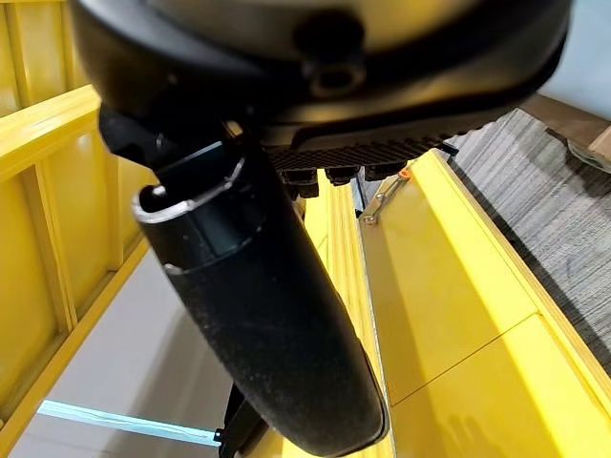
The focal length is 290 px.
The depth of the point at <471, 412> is 21.1 inches.
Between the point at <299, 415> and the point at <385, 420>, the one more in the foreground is the point at <299, 415>.
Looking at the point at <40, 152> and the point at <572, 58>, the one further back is the point at <572, 58>.
